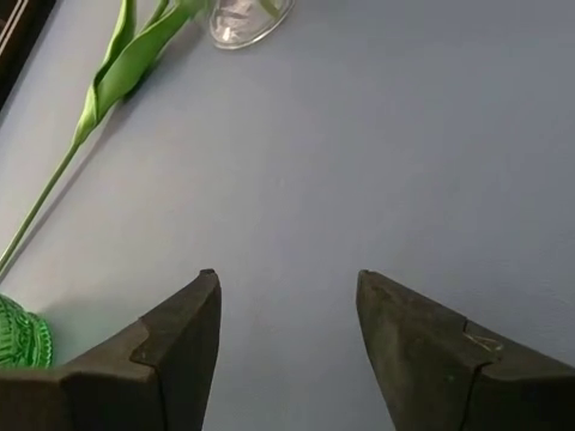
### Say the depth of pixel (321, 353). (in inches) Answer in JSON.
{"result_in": 5.2}

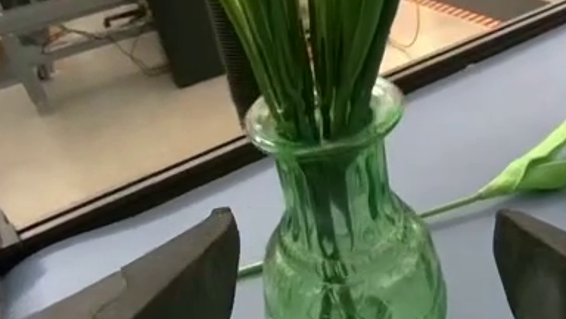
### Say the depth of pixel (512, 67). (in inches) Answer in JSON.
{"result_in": 16.5}

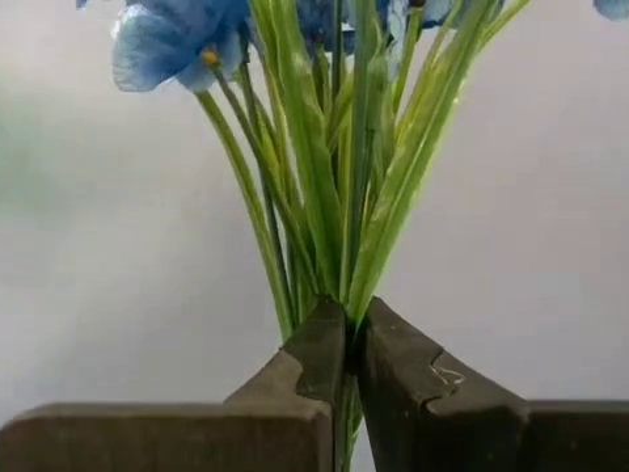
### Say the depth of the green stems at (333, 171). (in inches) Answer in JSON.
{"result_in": 4.1}

